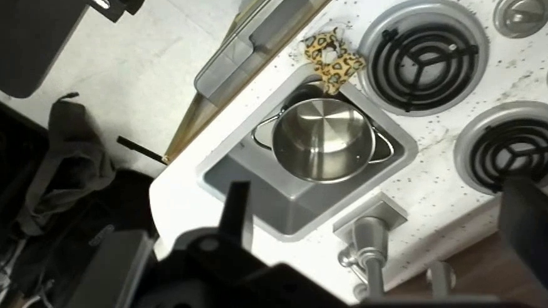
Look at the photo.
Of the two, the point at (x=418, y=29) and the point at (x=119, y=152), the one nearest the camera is the point at (x=418, y=29).
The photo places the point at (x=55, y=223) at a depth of 48.1 inches.
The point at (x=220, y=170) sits 24.6 inches from the camera.
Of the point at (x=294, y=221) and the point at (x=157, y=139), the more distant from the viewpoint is the point at (x=157, y=139).
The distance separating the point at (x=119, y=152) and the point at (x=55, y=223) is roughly 10.2 inches.
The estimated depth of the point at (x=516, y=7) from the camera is 16.7 inches.
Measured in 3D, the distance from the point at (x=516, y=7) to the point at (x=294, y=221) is 15.3 inches.
